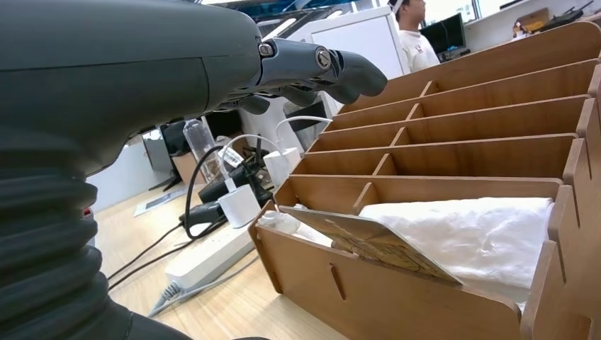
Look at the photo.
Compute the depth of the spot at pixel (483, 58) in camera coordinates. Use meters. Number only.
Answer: 0.185
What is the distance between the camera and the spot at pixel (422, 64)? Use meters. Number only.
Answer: 1.282
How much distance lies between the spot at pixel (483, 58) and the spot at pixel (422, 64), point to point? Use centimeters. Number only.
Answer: 122.7
